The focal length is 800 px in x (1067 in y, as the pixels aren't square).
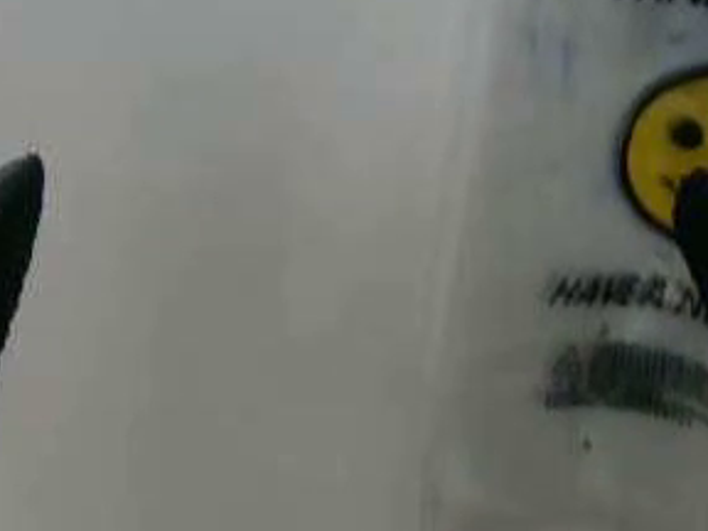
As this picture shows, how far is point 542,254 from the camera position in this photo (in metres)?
0.493

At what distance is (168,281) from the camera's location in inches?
19.11

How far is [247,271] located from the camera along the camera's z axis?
0.489 m

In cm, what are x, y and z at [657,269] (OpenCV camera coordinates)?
(18.8, 0.1, 51.6)

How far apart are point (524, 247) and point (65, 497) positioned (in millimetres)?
317

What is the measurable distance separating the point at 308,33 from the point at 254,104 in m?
0.044

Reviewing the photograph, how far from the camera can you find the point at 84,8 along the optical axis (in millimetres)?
437

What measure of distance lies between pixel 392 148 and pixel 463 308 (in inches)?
3.46

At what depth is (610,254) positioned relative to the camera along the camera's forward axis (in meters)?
0.505

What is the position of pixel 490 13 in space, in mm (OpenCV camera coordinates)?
(76, -107, 451)

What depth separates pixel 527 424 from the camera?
1.730 feet

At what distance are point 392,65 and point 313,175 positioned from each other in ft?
0.222

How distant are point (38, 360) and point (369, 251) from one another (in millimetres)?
214

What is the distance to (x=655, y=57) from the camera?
47.4 centimetres

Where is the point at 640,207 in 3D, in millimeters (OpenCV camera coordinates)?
(174, -27, 501)

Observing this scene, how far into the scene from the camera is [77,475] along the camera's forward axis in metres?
0.514

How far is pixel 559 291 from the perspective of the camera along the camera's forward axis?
50.4cm

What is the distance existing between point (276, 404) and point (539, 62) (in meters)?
0.225
